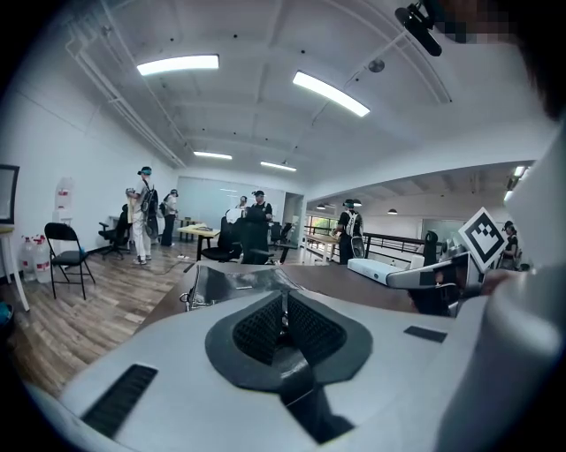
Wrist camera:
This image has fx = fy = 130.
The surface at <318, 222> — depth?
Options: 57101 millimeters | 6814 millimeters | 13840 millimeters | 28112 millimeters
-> 6814 millimeters
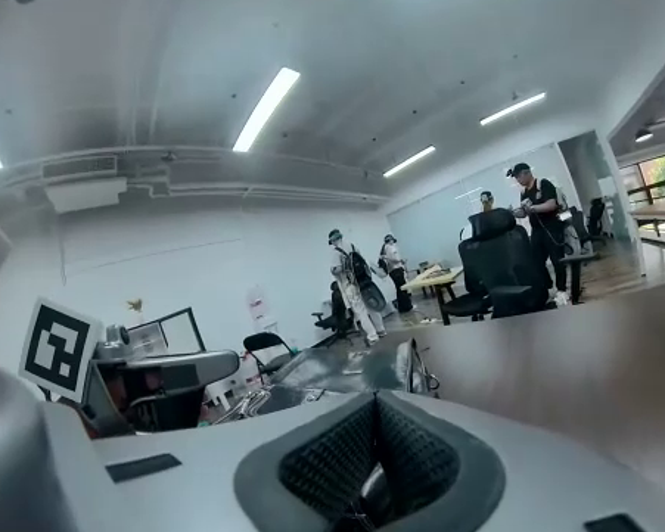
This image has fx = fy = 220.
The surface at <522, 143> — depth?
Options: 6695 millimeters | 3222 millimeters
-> 3222 millimeters
